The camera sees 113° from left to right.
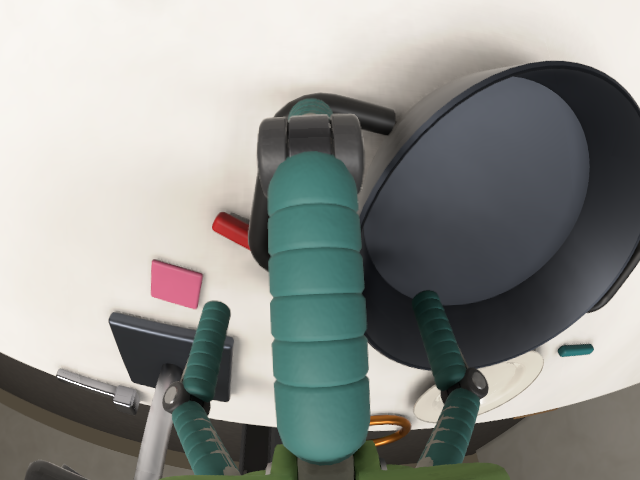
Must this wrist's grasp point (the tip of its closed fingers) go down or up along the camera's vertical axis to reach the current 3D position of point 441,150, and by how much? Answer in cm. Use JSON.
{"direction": "up", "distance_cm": 5.0}

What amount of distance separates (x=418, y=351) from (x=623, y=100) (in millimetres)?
170

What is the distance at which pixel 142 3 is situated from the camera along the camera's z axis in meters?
0.099

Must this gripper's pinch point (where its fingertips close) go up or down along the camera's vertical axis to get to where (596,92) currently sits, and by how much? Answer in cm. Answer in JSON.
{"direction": "up", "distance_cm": 7.1}

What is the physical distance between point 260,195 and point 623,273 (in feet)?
0.794

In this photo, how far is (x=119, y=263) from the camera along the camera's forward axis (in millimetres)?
182

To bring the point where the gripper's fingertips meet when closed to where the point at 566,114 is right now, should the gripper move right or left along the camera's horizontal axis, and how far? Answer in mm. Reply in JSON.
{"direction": "right", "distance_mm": 133}

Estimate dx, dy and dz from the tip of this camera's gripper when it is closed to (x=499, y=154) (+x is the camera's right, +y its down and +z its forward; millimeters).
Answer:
(92, -51, 12)

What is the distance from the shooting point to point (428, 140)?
14.0cm

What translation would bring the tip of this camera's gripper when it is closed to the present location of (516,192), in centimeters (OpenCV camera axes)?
(11.1, -3.4, 2.5)

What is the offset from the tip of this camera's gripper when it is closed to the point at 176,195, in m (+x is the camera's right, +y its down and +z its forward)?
(-0.074, -0.031, 0.024)

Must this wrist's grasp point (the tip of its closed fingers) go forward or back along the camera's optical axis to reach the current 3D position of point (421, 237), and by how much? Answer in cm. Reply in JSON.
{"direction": "forward", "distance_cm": 4.1}

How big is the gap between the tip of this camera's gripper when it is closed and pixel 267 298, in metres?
0.083

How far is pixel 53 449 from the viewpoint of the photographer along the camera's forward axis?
2629 mm

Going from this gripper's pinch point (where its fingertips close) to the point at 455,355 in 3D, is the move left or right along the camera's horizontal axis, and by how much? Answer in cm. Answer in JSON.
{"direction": "right", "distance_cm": 5.5}

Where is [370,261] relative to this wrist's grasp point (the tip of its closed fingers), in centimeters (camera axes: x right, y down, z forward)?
(2.9, 0.5, 4.6)

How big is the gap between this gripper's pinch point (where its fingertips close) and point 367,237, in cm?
4.8

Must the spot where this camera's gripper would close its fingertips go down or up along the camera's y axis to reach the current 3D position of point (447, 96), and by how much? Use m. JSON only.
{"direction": "up", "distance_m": 0.055}

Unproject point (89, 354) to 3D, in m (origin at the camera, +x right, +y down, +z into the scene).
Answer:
(-0.226, 0.112, 0.248)

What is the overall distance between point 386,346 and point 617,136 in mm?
169
